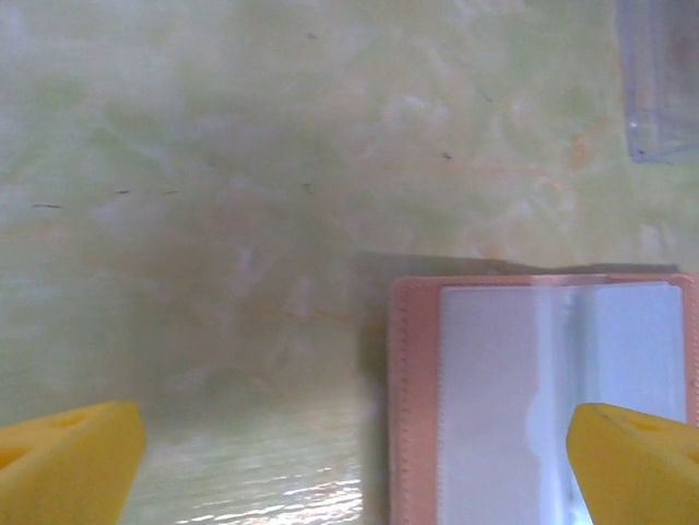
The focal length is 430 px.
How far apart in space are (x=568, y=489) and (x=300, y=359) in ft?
0.376

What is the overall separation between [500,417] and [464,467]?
0.021 metres

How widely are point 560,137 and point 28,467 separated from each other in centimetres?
19.0

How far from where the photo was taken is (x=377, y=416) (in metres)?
0.137

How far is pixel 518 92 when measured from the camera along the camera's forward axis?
6.47 inches

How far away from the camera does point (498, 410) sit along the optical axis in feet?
0.471

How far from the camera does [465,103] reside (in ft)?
0.507

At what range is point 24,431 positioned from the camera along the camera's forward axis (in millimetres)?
74

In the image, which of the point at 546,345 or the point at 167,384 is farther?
the point at 546,345

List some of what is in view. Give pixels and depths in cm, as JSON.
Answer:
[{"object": "holder", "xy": [535, 405], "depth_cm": 15.1}]

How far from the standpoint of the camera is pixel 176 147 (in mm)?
117

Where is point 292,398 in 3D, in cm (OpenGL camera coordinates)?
(-1.7, -4.0, -12.7)

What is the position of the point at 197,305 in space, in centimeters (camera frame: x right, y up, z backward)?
(-4.2, -1.2, -11.8)

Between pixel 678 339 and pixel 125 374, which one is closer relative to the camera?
pixel 125 374

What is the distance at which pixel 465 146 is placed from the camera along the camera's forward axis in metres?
0.154

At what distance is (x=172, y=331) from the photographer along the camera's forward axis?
115 millimetres

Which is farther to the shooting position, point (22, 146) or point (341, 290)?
point (341, 290)

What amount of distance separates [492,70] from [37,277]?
16.0cm
